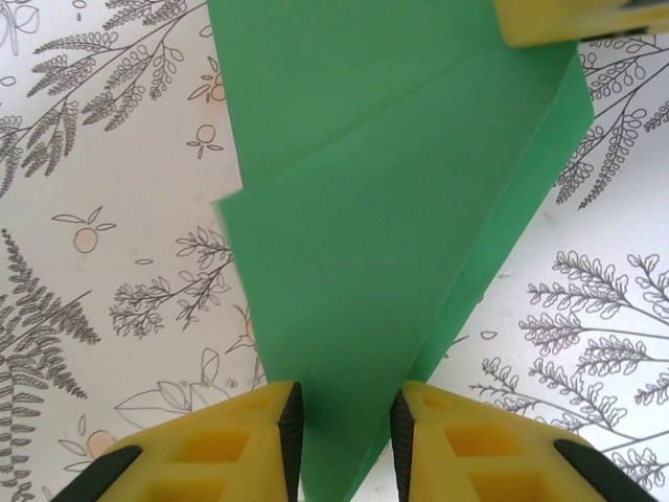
Operator: How far above or below the gripper's pointing line does the green sheet at (387, 117) sit in the in-hand camera?
[A] 57 mm down
[B] 57 mm up
Robot: [B] 57 mm up
Operator: Tell me whether the green sheet at (387, 117) sits left of the fingers.
[A] No
[B] Yes
Robot: [A] No
Operator: How far forward until the jaws are level with the green sheet at (387, 117)?
[A] 21 mm
[B] 29 mm
[C] 42 mm
[D] 14 mm
Robot: [C] 42 mm
